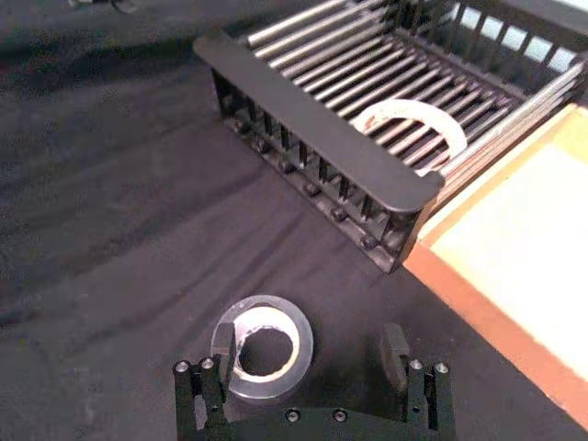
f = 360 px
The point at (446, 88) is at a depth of 37 cm.
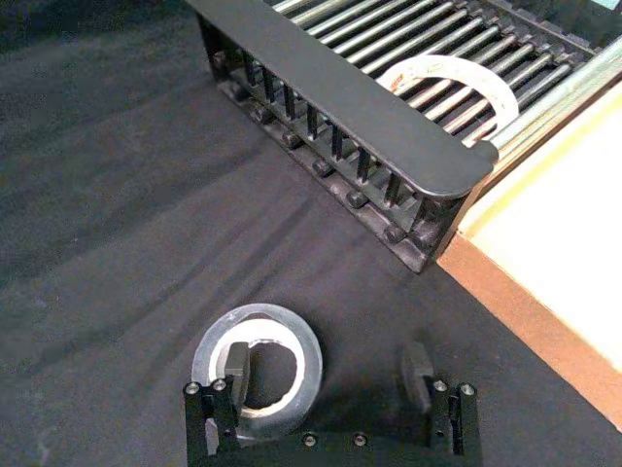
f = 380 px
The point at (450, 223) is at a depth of 17 cm.
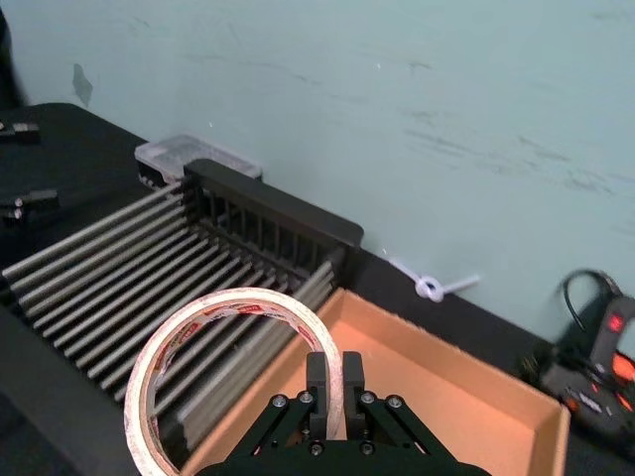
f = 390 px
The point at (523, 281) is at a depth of 37 cm.
